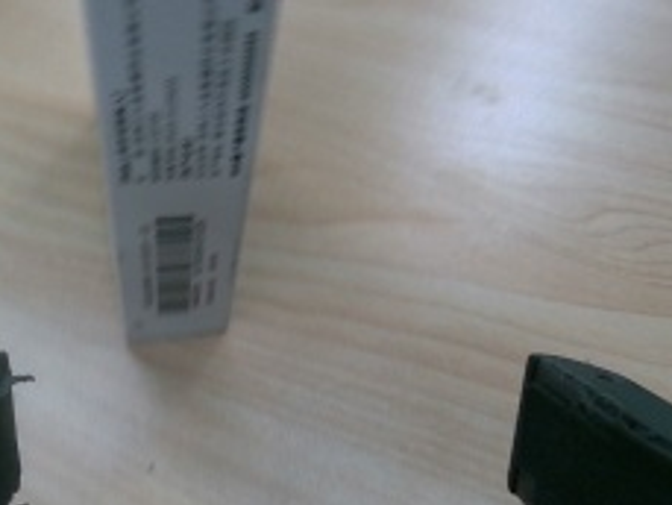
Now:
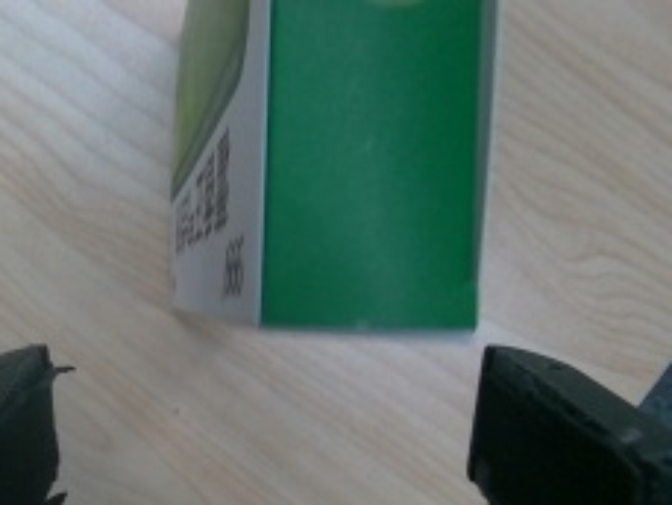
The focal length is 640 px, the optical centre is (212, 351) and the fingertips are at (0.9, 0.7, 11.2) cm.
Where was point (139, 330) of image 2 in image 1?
[88, 376]
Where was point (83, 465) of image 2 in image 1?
out of view
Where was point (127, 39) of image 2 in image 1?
[48, 133]
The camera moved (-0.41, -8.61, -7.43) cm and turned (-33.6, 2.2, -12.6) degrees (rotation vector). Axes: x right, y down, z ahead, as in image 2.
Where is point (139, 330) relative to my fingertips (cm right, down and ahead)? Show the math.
Match in image 1: (88, 376)
Lens distortion: small
Corrected for the turn = (88, 376) rotated by (33.6, -2.2, 12.6) degrees = (81, -77)
Shift in y = -77 - 330 = -407 px
Pixels from centre = -77 - 351 = -428 px
Depth = (focal length * move down - pixels from centre * move ahead) / shift = (640 * (-8.61) - (-428) * (-7.43)) / (-407) = (-5510.4 - 3180.04) / (-407) = -8690.44 / (-407) = 21.4 cm
Right of the camera = (x - centre x) * depth / focal length = (139 - 212) * 21.4 / 640 = -2.4 cm
Down from the camera = (y - centre y) * depth / focal length = (330 - 351) * 21.4 / 640 = -0.7 cm
Offset = (right, down, depth) - fingertips = (-2.4, -0.7, 21.4) - (0.9, 0.7, 11.2) = (-3.3, -1.4, 10.2) cm
Between the fingers? no
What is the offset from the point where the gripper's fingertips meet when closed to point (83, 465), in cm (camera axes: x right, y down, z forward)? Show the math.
Match in image 1: out of view, so can't triangulate
Estimated depth ≈ 21.6 cm
Right of the camera = (x - centre x) * depth / focal length = (83 - 212) * 21.6 / 640 = -4.4 cm
Down from the camera = (y - centre y) * depth / focal length = (465 - 351) * 21.6 / 640 = 3.8 cm
Offset = (right, down, depth) - fingertips = (-4.4, 3.8, 21.6) - (0.9, 0.7, 11.2) = (-5.3, 3.1, 10.4) cm
Between the fingers? no
